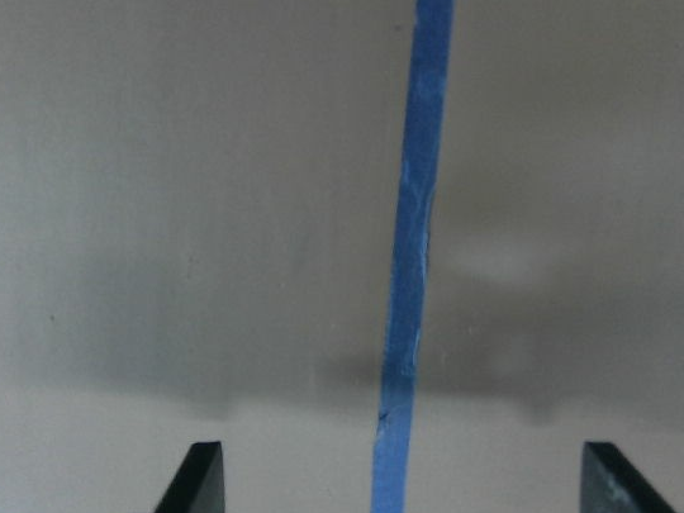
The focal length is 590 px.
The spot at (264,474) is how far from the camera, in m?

0.179 m from the camera.

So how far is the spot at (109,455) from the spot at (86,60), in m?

Just about 0.115 m.

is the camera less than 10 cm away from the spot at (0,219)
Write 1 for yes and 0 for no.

0

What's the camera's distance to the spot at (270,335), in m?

I'd say 0.170 m.

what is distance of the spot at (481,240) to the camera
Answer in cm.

16.2 cm from the camera.

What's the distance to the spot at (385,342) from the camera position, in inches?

Approximately 6.7 in.

